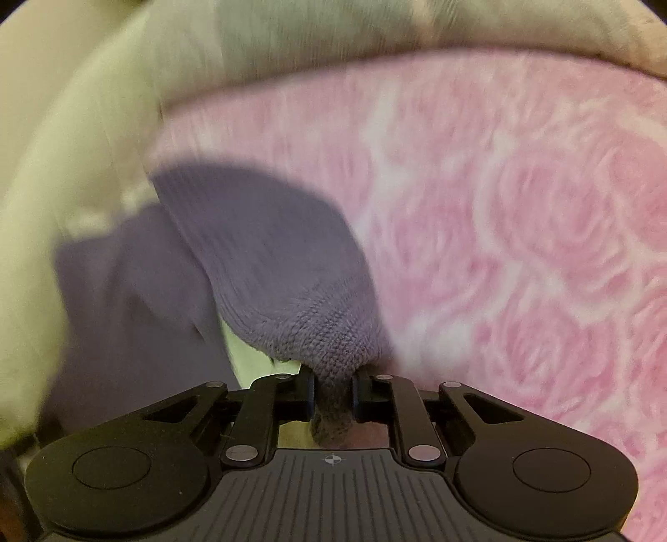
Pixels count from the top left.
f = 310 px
Checking: how far is the spot at x=500, y=232 from my camera right now (centimeters)? Tell me briefly.
Answer:
About 21.6 cm from the camera.
How much more distant than the spot at x=463, y=411 is the spot at x=506, y=228 (centimeters)? Tell me briefly.
Answer:
14.2 cm behind.
Distance to the spot at x=361, y=154 exceeds distance to the spot at x=551, y=201 by how much (centimeters)? Tell me briefly.
Answer:
Just about 9.6 cm.
